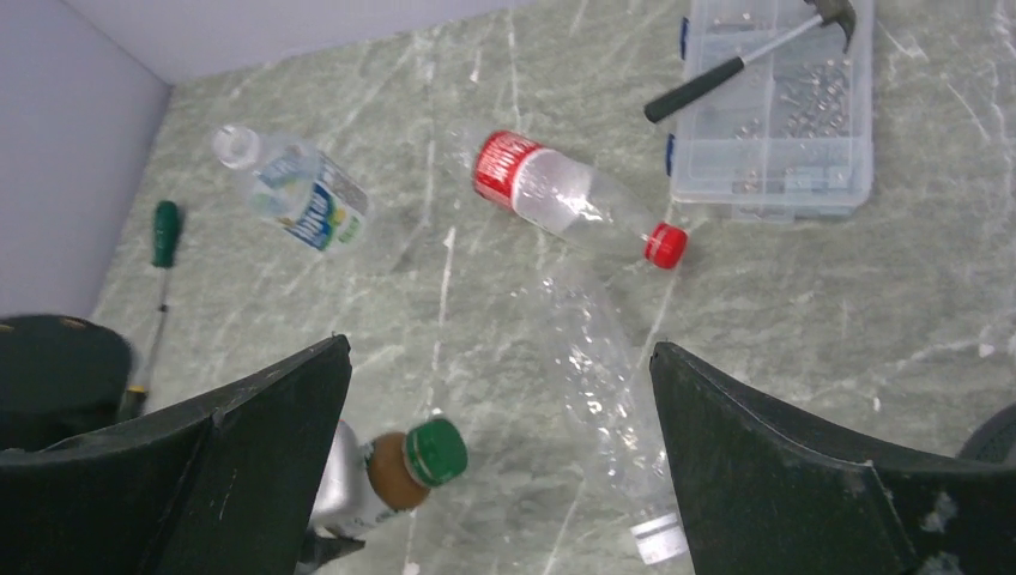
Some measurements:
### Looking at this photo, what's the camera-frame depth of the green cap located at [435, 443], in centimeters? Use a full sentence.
From the lens, the green cap located at [435, 443] is about 32.2 centimeters away.

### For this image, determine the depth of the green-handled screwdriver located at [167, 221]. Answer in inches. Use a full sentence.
Measured from the camera, the green-handled screwdriver located at [167, 221] is 25.0 inches away.

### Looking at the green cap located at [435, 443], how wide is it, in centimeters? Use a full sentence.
In reality, the green cap located at [435, 443] is 3.7 centimeters wide.

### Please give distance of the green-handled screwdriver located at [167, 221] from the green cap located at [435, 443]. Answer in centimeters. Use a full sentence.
The actual distance between the green-handled screwdriver located at [167, 221] and the green cap located at [435, 443] is close to 52.5 centimeters.

